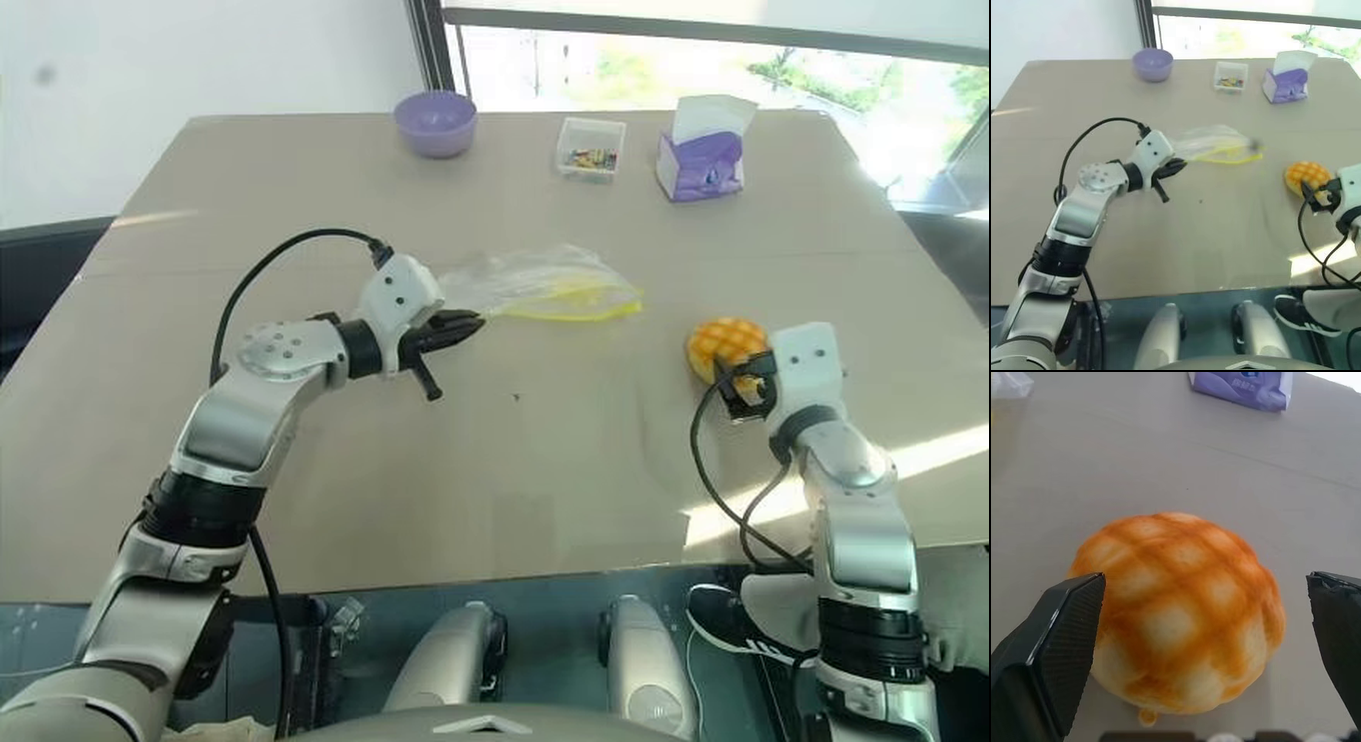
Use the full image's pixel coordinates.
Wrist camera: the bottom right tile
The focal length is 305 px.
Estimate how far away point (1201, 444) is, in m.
0.273
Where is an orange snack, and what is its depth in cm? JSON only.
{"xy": [1177, 611], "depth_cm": 10.0}
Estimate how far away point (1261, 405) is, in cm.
35.0
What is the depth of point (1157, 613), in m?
0.100
